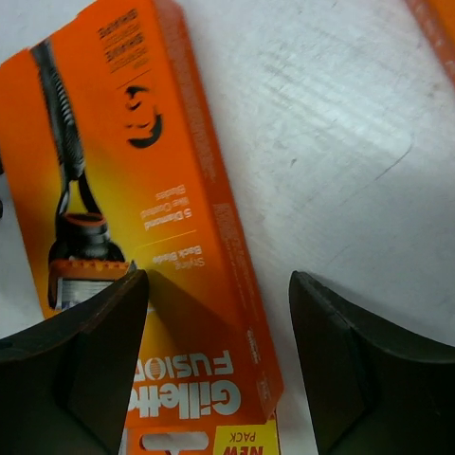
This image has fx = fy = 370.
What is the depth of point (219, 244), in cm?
13.9
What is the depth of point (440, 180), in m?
0.129
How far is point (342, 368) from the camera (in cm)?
8.4
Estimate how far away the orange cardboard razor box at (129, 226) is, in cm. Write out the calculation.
Actual size: about 17.4 cm
Edges: (73, 21), (185, 426)
Apparent size = sqrt((185 - 73)^2 + (426 - 21)^2) = 420 px
Distance from the camera = focal length * actual size / apparent size = 370 * 17.4 / 420 = 15.3 cm
